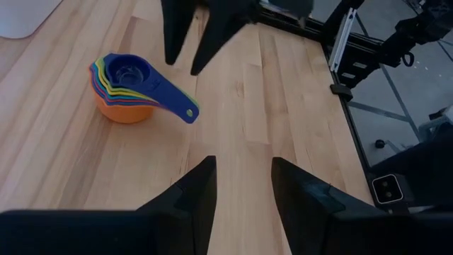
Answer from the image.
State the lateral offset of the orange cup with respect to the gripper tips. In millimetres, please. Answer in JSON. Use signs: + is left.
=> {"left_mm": 146}
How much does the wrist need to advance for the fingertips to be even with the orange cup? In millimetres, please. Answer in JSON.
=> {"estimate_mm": 194}
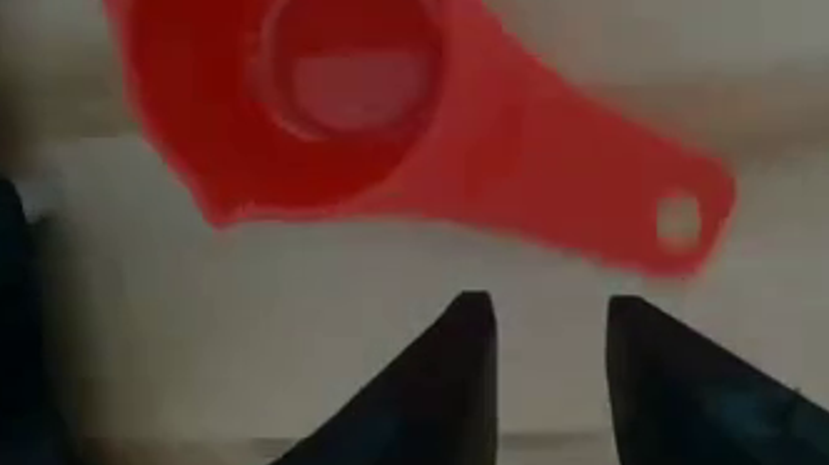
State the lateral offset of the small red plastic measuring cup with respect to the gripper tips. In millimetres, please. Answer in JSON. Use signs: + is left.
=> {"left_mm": 47}
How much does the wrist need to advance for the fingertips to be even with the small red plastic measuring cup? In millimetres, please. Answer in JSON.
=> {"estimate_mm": 107}
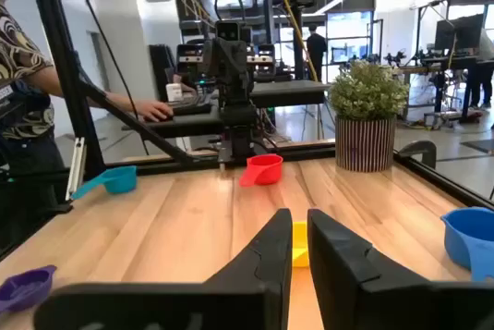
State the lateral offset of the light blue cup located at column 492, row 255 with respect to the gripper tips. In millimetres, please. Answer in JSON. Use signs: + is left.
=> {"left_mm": -216}
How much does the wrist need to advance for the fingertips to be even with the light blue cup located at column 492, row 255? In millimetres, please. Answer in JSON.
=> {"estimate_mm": 159}
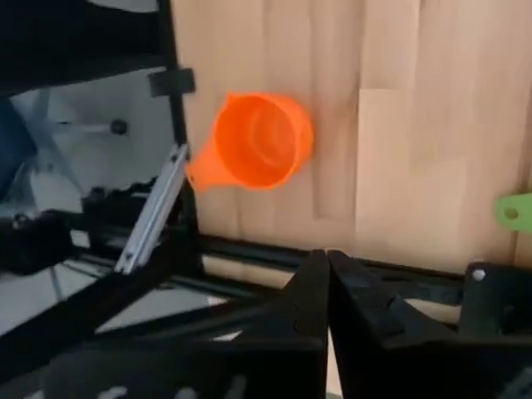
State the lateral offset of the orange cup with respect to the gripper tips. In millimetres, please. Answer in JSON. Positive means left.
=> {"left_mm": 47}
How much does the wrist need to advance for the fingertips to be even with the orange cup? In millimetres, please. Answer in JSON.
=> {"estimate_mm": 255}
